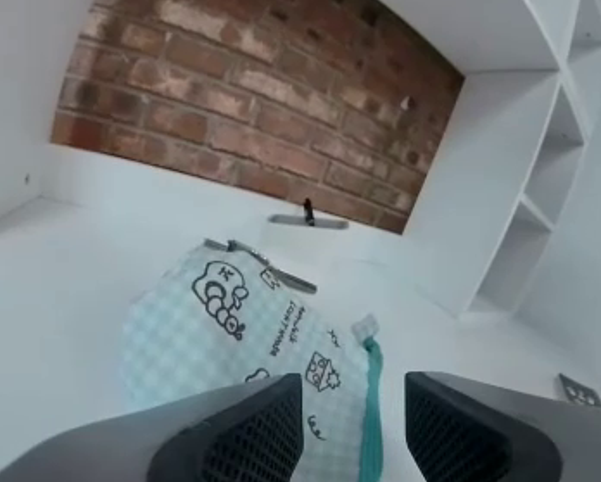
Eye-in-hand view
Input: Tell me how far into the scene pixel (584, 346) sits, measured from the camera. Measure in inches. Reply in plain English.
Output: That's 15.5 inches.
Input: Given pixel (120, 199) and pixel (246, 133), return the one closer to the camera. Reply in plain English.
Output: It's pixel (120, 199).
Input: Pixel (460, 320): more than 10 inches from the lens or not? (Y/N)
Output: Y
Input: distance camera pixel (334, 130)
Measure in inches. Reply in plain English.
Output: Roughly 21.1 inches from the viewpoint.
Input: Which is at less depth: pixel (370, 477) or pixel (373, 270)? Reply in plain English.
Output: Looks like pixel (370, 477).
